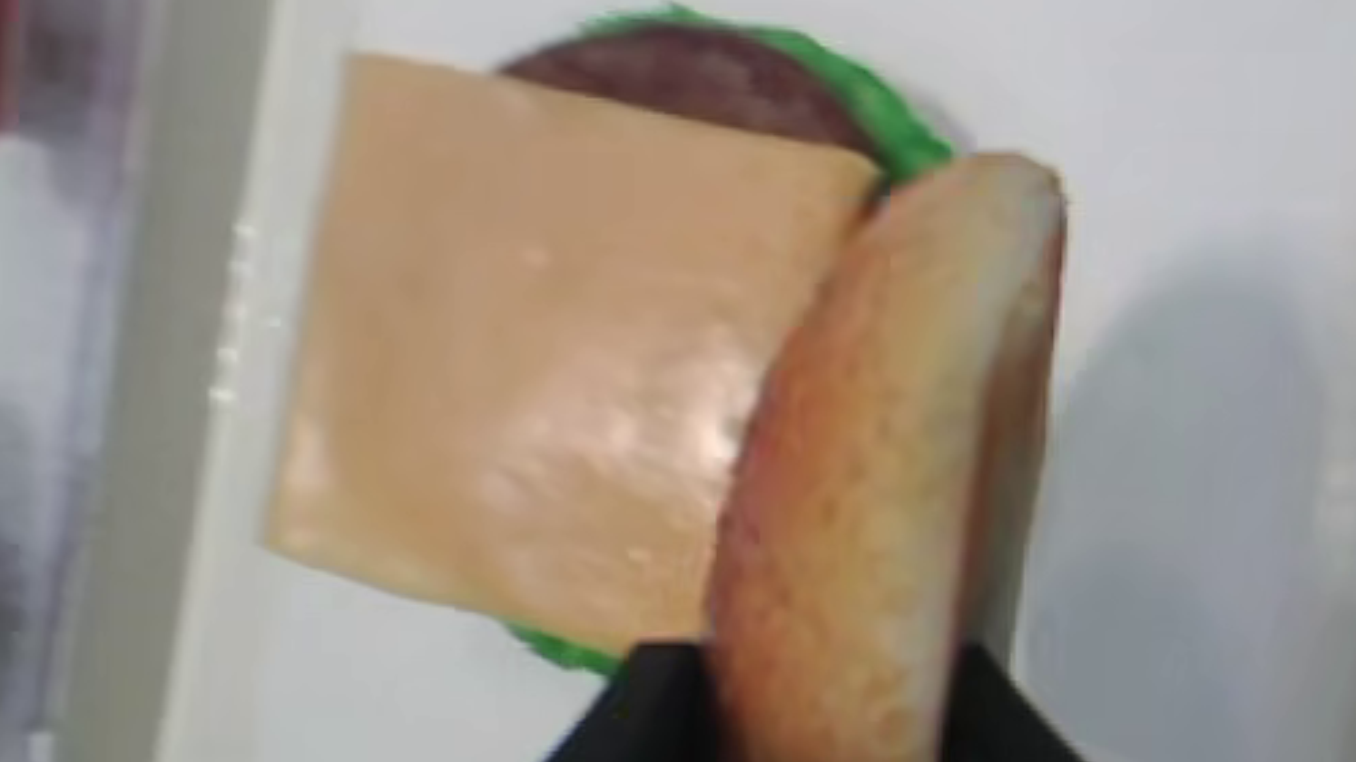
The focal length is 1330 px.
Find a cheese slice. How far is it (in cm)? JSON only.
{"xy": [559, 281], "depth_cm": 20.5}
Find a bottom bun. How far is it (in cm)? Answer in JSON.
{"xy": [872, 529], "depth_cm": 10.0}
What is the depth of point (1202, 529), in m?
0.23
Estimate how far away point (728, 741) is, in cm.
10.7
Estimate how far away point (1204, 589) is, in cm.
23.4
